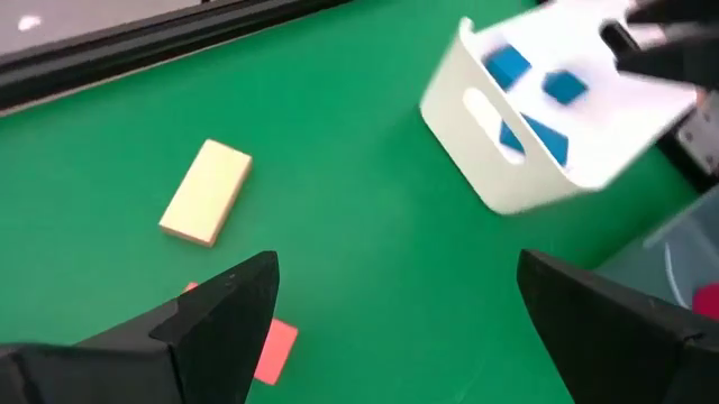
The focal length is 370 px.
### If the long tan block located at (203, 200) were turned to face the small blue block located at (563, 85), would it be facing to the right or left in the photo?
(A) left
(B) right
B

### If the camera image were accidentally flipped horizontally twice, which side of the gripper would the small notched red plastic block located at (283, 332) be on, right or left?
(A) right
(B) left
B

### In the camera's view, which direction should the gripper travel to reach the small blue block located at (563, 85), right or left?
(A) left
(B) right
B

